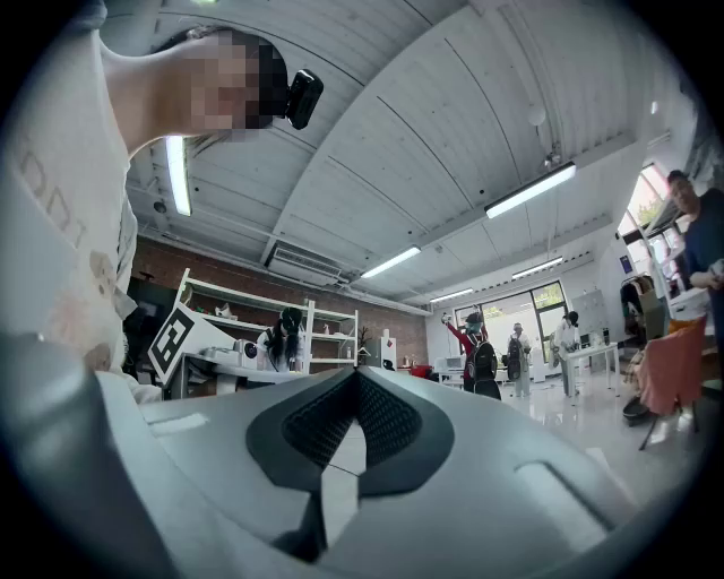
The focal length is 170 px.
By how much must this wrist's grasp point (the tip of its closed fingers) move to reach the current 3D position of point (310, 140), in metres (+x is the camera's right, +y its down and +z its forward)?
(-0.476, -1.425, 1.201)

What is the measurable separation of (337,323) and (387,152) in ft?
11.27

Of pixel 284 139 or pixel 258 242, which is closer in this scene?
pixel 284 139

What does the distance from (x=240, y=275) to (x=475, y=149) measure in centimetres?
398.6

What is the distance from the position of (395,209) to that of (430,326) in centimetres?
527.1

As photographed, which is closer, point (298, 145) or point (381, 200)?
point (298, 145)

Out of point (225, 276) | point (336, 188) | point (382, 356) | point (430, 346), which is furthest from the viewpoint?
point (430, 346)

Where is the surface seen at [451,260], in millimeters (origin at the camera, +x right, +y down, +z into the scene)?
(1916, -513, 3359)

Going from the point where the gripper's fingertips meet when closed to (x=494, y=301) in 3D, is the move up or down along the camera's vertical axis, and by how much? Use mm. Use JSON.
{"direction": "down", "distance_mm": 491}

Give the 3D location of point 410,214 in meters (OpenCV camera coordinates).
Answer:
(0.678, -0.986, 2.239)

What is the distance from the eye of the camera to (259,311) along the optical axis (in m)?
2.85

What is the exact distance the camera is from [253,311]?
9.137ft

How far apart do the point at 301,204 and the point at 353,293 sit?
7.935ft

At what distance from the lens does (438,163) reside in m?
1.50

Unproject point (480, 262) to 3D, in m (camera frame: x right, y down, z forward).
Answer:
(2.656, -0.491, 3.365)

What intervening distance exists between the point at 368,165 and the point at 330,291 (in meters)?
2.79

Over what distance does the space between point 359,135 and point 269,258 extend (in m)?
2.54

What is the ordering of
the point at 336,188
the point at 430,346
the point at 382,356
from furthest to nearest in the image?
the point at 430,346 → the point at 382,356 → the point at 336,188

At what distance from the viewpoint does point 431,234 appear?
8.239ft

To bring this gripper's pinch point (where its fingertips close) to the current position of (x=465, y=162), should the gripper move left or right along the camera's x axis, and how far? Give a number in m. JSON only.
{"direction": "right", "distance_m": 1.123}

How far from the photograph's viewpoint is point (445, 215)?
2211mm

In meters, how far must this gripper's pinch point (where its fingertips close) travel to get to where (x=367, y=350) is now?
4.30

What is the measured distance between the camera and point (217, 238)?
8.253 ft

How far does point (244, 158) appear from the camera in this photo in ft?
4.51

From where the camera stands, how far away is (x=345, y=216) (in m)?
2.31

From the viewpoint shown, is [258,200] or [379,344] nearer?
[258,200]

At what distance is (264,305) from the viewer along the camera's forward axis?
268.2 cm
